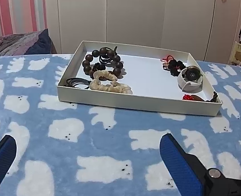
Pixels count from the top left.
> Could you figure out which of point (26, 195) and the shallow white tray seen at (132, 102) is farther away?
the shallow white tray seen at (132, 102)
> If you measured straight from the shallow white tray seen at (132, 102) to the blue bear-print blanket seen at (87, 162) with a ruler, what would you get?
13.9 cm
> Which is closer to where the photo was taken from, the blue bear-print blanket seen at (87, 162) or the white-strapped watch seen at (191, 77)?
the blue bear-print blanket
> How far back from the lens is point (154, 35)?
119.2 cm
> What depth does the camera see point (176, 168) at?
9.3 cm
> At what distance from the camera does point (78, 40) appear?
114.7 cm
